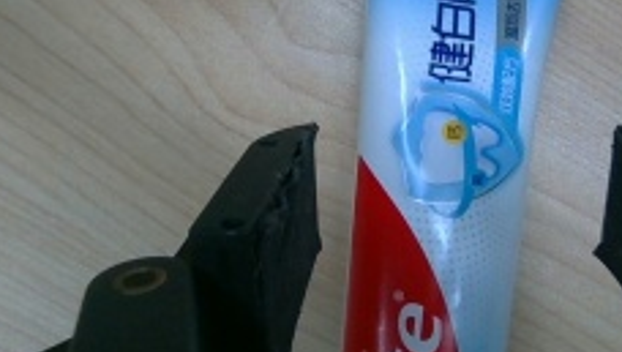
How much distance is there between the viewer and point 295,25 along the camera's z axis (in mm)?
160

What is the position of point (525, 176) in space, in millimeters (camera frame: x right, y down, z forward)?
(51, 0, 137)

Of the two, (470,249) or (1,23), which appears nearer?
(470,249)

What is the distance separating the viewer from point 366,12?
0.143 meters

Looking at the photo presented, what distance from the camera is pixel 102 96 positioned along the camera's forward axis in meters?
0.165

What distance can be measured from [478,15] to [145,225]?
3.99 inches

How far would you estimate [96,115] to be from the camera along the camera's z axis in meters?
0.166

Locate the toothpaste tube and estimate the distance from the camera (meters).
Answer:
(448,200), 0.131 meters

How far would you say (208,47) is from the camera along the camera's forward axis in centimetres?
16.2

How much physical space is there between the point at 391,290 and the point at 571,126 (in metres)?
0.069

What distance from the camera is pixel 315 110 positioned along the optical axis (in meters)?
0.161

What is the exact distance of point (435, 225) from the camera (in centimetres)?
13.1

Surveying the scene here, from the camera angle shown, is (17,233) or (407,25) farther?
(17,233)

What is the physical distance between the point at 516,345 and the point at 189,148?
103 mm

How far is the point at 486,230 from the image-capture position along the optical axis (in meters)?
0.132

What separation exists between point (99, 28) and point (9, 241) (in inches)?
2.35

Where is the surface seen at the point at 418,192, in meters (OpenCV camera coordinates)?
(0.024, 0.004, 0.132)
